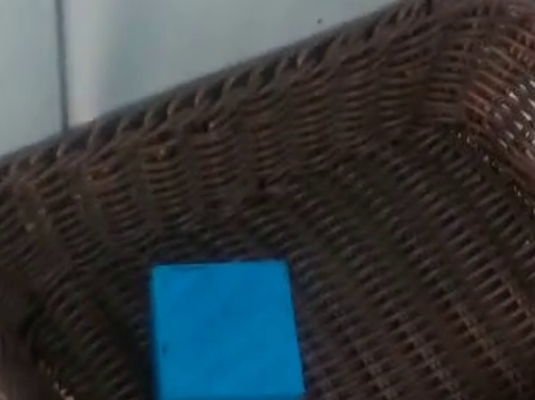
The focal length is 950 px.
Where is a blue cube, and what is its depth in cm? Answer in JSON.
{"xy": [226, 349], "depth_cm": 32.4}
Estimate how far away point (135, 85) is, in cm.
35.7
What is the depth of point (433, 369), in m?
0.38
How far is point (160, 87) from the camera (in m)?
0.37
